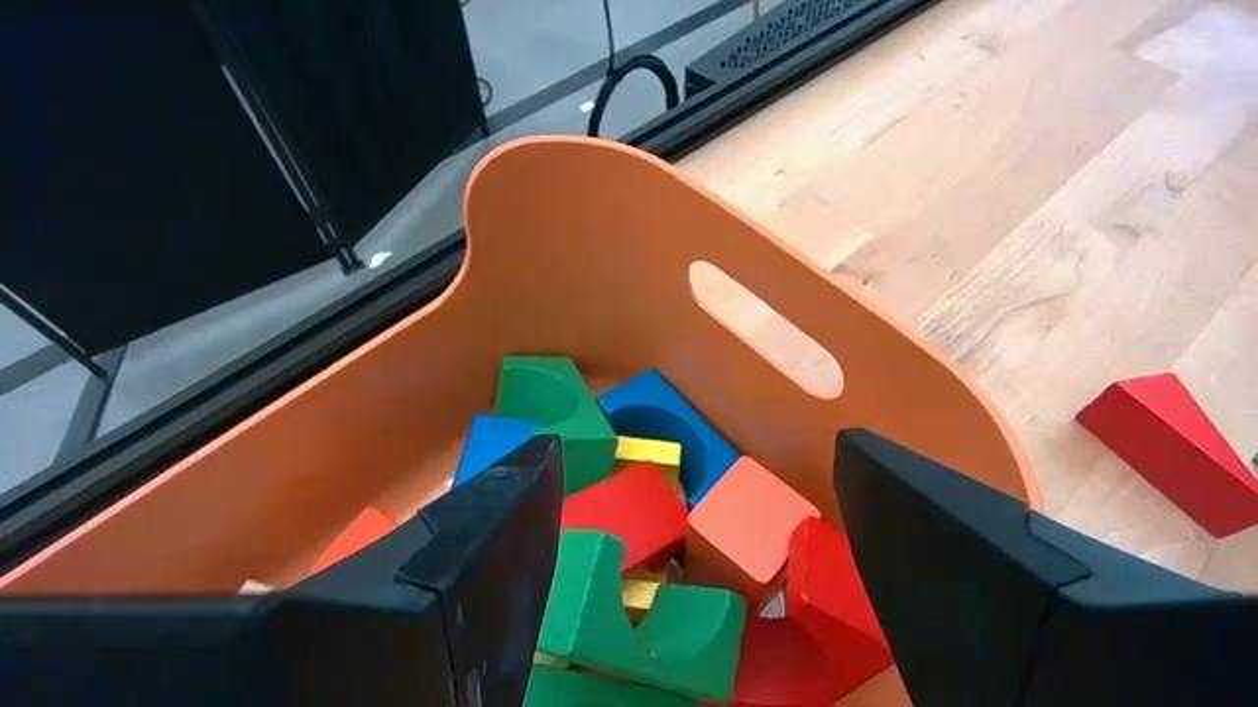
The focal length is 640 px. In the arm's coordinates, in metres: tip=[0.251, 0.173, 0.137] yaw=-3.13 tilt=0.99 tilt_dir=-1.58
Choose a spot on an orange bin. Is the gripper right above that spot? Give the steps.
Orange bin: at (592, 236)
Spot straight below the gripper: (663, 617)
Gap right in the picture ≈ -0.023 m
Gap up in the picture ≈ 0.113 m
Picture right, in the arm's axes = (cos(yaw), sin(yaw)) = (cos(-3.13), sin(-3.13)) = (-1.000, -0.012)
Picture up, in the arm's axes = (-sin(yaw), cos(yaw)) = (0.012, -1.000)
Move = gap right × picture right + gap up × picture up = -0.023 × (-1.000, -0.012) + 0.113 × (0.012, -1.000) = (0.024, -0.113) m
Target = tip + move = (0.251, 0.173) + (0.024, -0.113) = (0.275, 0.060) m
Length of the move = √(0.024² + (-0.113)²) = 0.116 m
Lined up (within 0.02 m)? 0.116 ≥ 0.02, so no
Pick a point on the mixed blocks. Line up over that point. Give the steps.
Mixed blocks: at (629, 513)
Spot straight below the gripper: (663, 617)
Gap right in the picture ≈ -0.010 m
Gap up in the picture ≈ 0.031 m
Picture right, in the arm's axes = (cos(yaw), sin(yaw)) = (cos(-3.13), sin(-3.13)) = (-1.000, -0.012)
Picture up, in the arm's axes = (-sin(yaw), cos(yaw)) = (0.012, -1.000)
Move = gap right × picture right + gap up × picture up = -0.010 × (-1.000, -0.012) + 0.031 × (0.012, -1.000) = (0.010, -0.031) m
Target = tip + move = (0.251, 0.173) + (0.010, -0.031) = (0.261, 0.142) m
Length of the move = √(0.010² + (-0.031)²) = 0.033 m
Lined up already (within 0.02 m)? 0.033 ≥ 0.02, so no
